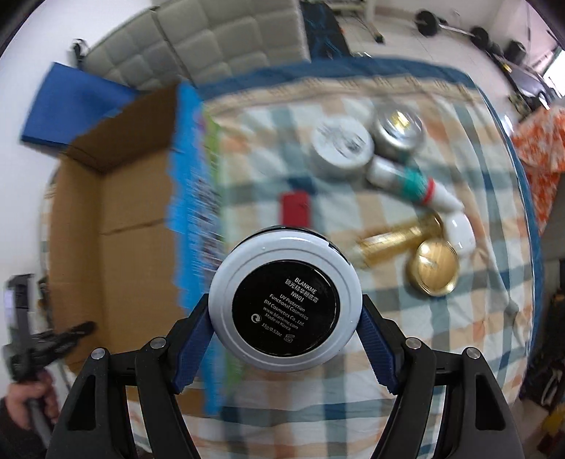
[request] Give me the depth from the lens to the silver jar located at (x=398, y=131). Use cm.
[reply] approximately 22.3 centimetres
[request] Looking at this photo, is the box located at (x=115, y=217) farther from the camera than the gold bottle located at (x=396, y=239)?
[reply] yes
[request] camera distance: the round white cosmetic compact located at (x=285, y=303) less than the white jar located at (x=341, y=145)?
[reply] yes
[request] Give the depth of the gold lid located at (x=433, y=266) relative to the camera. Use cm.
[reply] approximately 21.7 centimetres
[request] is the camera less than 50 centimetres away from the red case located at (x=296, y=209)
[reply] yes
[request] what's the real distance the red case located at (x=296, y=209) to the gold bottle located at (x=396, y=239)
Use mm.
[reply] approximately 127 millimetres
